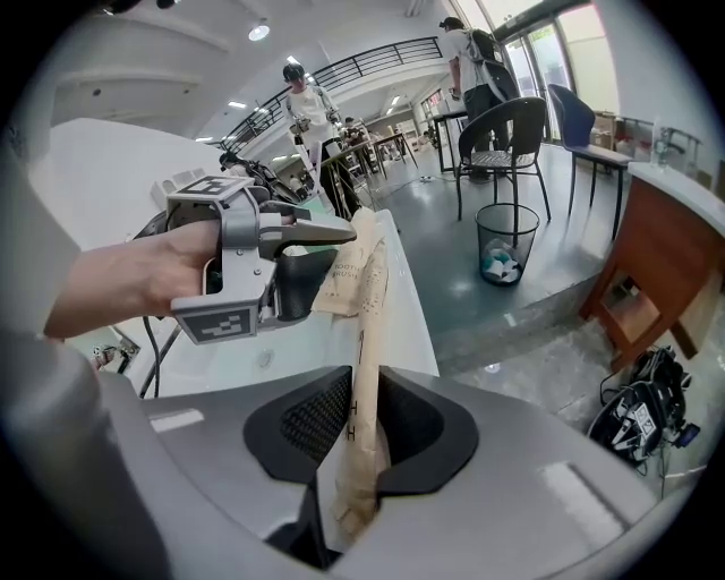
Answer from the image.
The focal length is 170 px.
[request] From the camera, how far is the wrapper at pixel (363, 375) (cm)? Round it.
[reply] roughly 9 cm
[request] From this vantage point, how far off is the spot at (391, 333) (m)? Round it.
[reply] roughly 0.14 m
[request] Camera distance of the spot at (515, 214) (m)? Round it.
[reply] roughly 0.61 m
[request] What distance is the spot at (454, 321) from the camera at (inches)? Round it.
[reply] roughly 24 in
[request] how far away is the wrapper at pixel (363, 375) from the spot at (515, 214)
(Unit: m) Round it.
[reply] roughly 0.96 m
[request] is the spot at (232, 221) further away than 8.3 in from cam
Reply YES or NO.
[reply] NO
